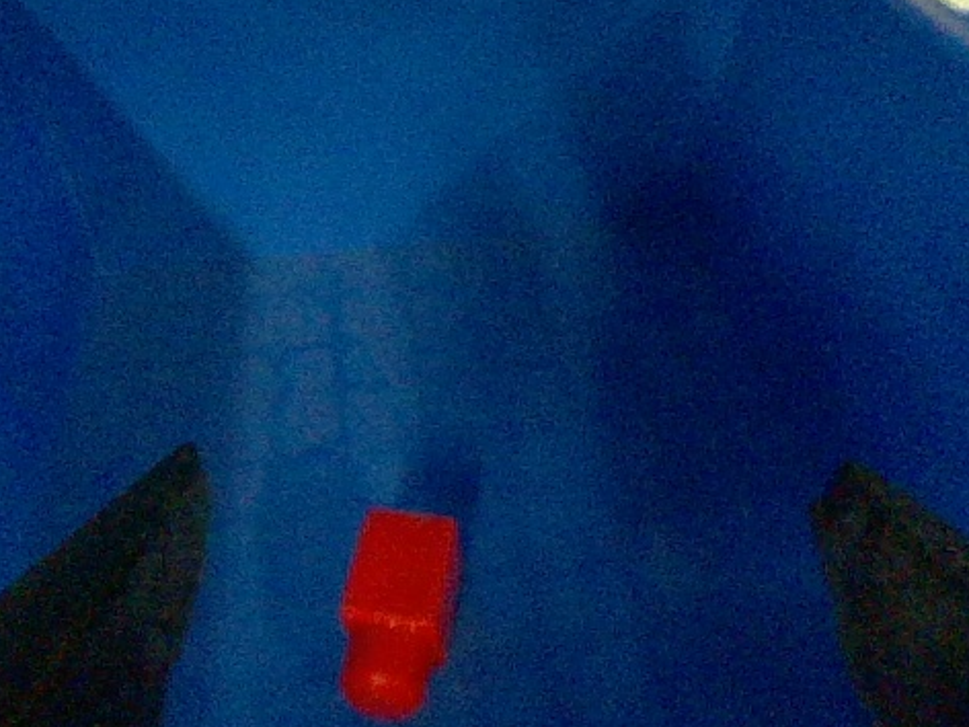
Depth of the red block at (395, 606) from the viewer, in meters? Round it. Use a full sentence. Looking through the camera, the red block at (395, 606) is about 0.23 m away.
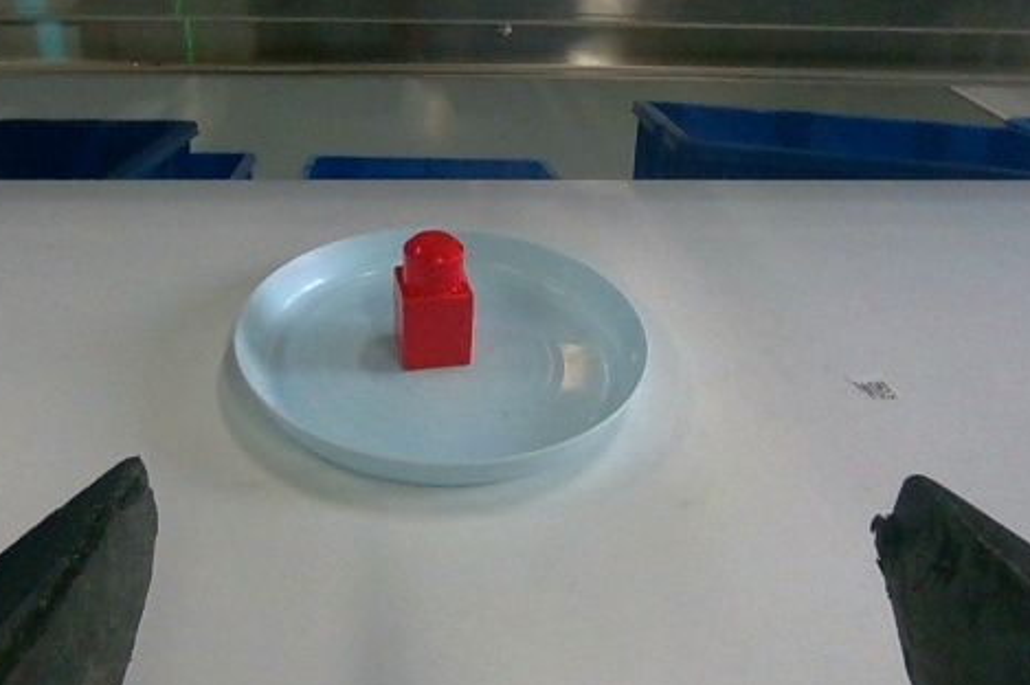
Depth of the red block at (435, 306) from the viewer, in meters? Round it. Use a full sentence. Looking through the camera, the red block at (435, 306) is about 0.38 m away.
